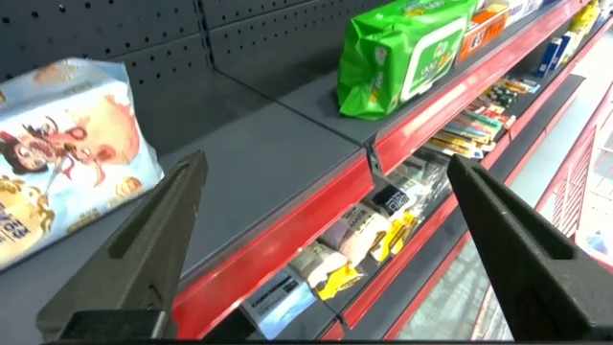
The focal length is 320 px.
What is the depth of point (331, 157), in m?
0.321
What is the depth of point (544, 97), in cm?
123.1
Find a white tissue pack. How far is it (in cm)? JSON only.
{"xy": [57, 152], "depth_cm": 22.9}
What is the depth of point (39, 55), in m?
0.361
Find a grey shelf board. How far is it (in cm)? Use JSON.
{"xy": [260, 164], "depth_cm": 32.1}
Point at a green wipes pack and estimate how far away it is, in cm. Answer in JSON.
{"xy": [407, 48], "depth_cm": 30.9}
